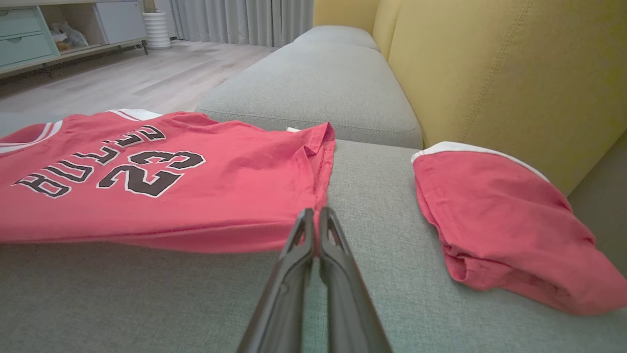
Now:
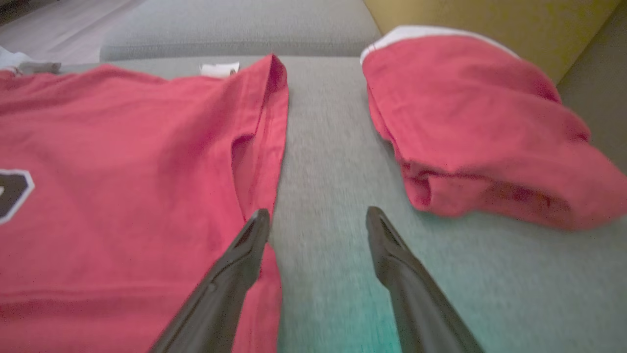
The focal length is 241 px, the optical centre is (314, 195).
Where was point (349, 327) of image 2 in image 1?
out of view
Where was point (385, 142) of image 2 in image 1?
[430, 225]
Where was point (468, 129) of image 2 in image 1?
[494, 226]
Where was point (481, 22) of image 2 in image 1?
[507, 129]
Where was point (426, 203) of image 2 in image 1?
[462, 277]
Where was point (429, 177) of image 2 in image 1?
[464, 258]
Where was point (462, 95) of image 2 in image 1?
[490, 201]
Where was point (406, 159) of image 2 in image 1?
[448, 242]
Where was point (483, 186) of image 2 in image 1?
[505, 270]
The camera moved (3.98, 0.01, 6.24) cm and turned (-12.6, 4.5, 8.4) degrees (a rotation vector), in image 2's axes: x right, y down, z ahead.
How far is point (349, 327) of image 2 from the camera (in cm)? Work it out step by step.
Same point in image 1: out of view, so can't triangulate
Estimated depth: about 10.2 cm
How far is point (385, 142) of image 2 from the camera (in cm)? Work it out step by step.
Same point in image 1: (430, 225)
Lens distortion: small
With the camera's turn undone = (430, 225) rotated by (12.6, -4.5, -8.4) degrees = (407, 156)
Shift in x = 407 - 385 = 22 px
Pixels from centre = 407 - 314 = 93 px
Depth = (focal length * move right - pixels from centre * move ahead) / shift = (241 * 3.98 - 93 * 6.24) / 22 = (959.18 - 580.32) / 22 = 378.86 / 22 = 17.2 cm
